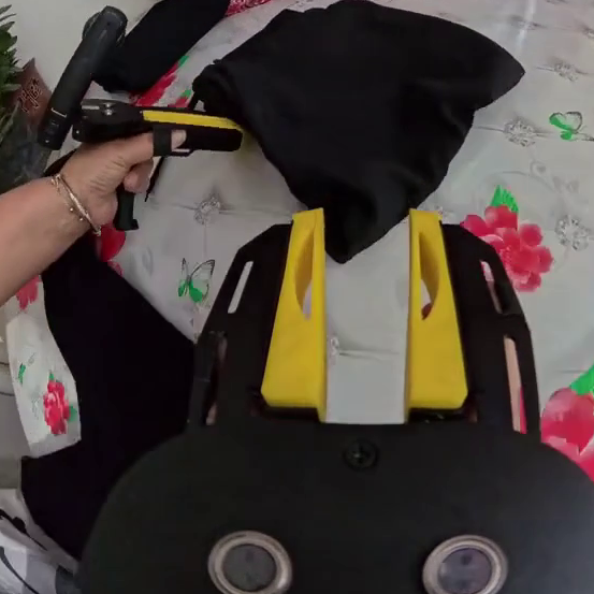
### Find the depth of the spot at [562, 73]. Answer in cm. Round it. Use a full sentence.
The camera sees the spot at [562, 73] at a depth of 21 cm.

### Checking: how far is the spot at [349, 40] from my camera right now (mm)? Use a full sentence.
The spot at [349, 40] sits 277 mm from the camera.

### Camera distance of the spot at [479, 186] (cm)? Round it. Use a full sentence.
The spot at [479, 186] lies at roughly 24 cm from the camera.

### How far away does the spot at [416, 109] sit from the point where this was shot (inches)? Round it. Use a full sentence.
The z-distance from the camera to the spot at [416, 109] is 9 in.

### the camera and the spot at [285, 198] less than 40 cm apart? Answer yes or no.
Yes.

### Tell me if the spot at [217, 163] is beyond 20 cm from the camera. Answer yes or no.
Yes.

